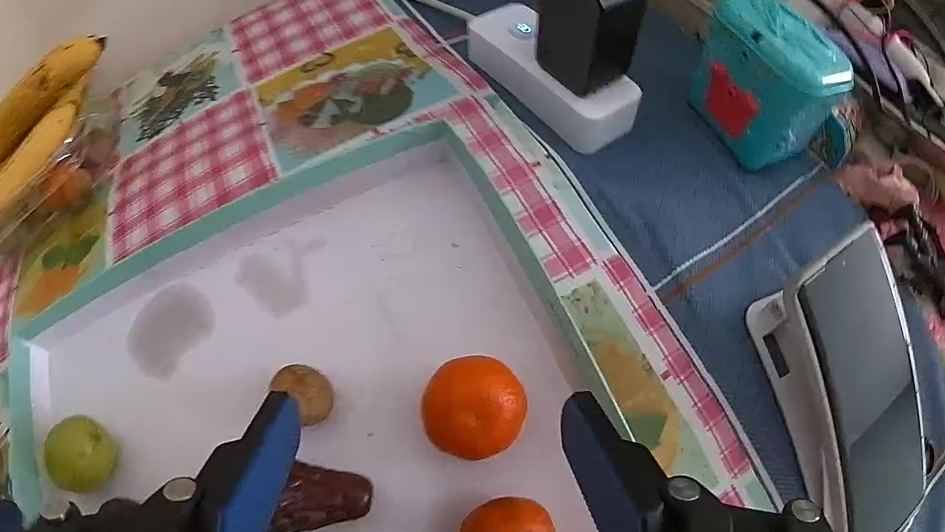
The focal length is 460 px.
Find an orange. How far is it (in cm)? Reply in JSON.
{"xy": [472, 405], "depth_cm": 15.1}
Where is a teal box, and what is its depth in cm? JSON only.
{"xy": [769, 77], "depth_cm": 16.6}
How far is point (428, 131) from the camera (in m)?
0.211
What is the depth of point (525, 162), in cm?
22.7
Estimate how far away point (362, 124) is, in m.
0.249
